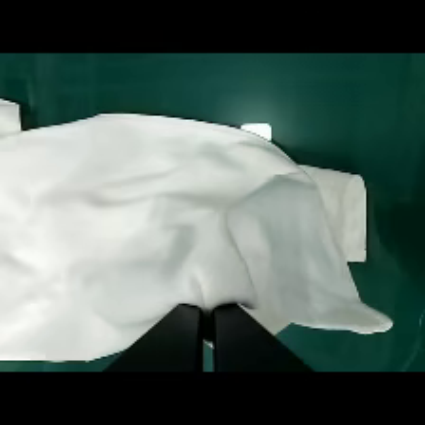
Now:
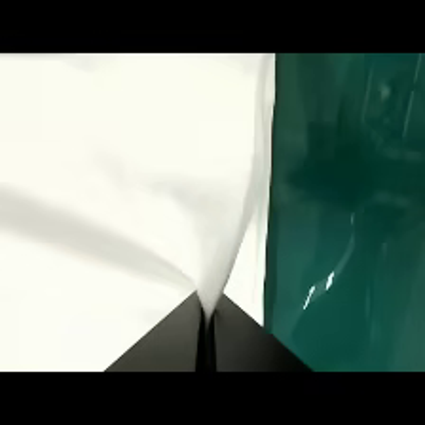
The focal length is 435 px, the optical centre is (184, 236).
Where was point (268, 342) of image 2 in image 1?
on the gripper
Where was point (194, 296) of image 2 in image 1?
on the gripper
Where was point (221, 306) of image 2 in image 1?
on the gripper
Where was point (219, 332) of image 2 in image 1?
on the gripper
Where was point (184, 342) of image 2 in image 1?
on the gripper
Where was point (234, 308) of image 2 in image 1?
on the gripper
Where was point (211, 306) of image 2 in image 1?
on the gripper
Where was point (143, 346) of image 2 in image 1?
on the gripper
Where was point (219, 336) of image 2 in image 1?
on the gripper
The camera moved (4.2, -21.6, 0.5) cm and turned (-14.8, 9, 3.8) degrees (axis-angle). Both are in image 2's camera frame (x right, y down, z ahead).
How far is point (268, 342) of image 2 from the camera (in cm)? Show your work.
In image 1: it moves with the camera, so can't triangulate
Estimated depth ≈ 11.8 cm
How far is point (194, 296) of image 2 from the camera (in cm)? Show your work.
In image 1: it moves with the camera, so can't triangulate
Estimated depth ≈ 15.7 cm
